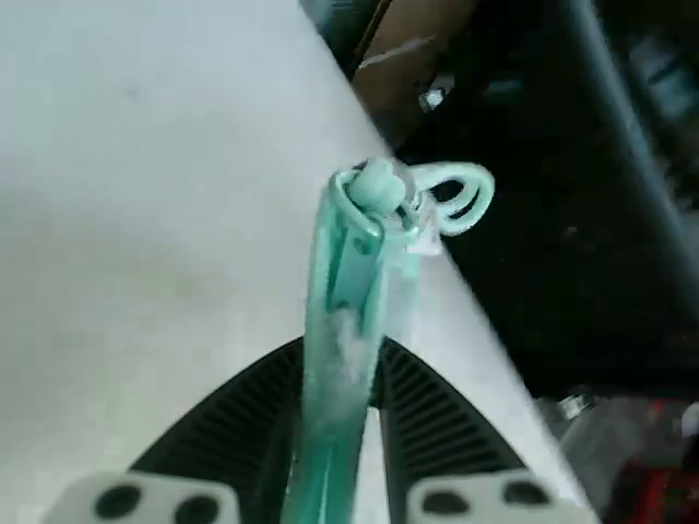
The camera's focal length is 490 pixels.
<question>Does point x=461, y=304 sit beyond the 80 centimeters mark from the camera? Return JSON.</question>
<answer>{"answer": false}</answer>
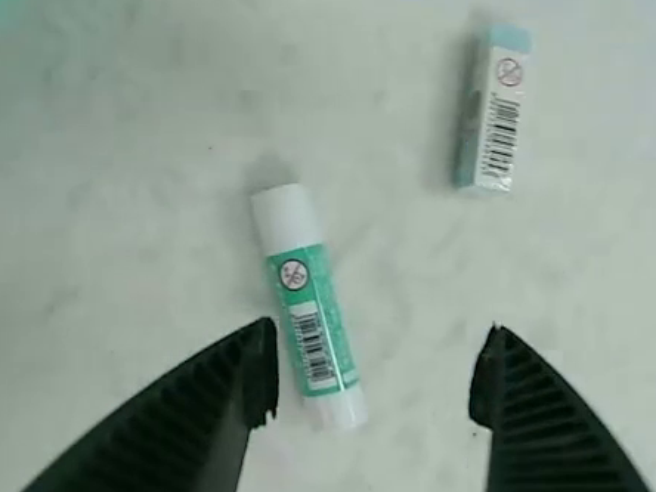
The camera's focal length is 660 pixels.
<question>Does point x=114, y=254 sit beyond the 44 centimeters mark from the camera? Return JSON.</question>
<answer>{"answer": false}</answer>
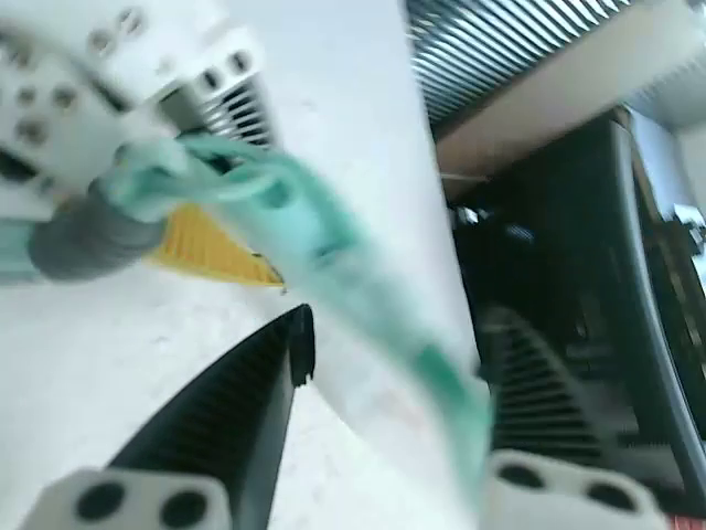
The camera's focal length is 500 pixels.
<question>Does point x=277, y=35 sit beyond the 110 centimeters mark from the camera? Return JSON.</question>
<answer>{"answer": false}</answer>
